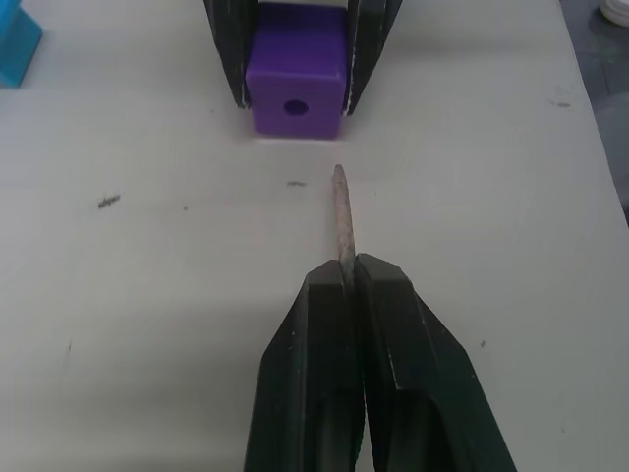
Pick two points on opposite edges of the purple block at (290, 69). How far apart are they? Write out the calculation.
Actual size ≈ 2.8 cm
Endpoints: (247, 66), (346, 74)
Size in pixels = √((346 − 247)² + (74 − 66)²) = 99 px
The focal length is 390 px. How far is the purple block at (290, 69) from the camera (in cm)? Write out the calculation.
Distance from the camera = focal length × actual size ÷ size in pixels = 390 × 2.8 ÷ 99 = 11.0 cm
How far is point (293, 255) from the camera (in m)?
0.116
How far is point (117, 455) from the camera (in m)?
0.098
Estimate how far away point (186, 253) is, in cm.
11.7
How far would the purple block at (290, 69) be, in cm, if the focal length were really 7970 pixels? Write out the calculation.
Distance from the camera = focal length × actual size ÷ size in pixels = 7970 × 2.8 ÷ 99 = 225.4 cm
